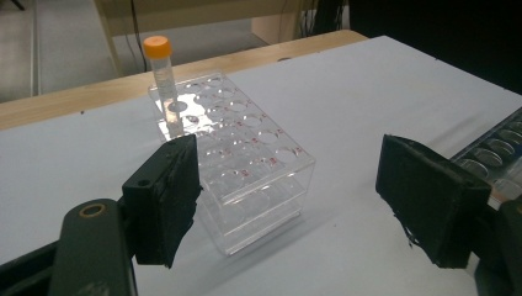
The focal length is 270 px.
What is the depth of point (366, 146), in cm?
32.0
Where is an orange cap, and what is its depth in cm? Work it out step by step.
Position in the image: (156, 45)
Endpoints: (144, 47), (170, 47)
Size in the image = 170 − 144 = 26 px
Real size ≈ 2.0 cm
Depth = focal length × real size / size in the image = 270 × 2.0 / 26 = 20.8 cm
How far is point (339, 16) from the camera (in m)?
1.45
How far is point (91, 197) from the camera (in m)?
0.25
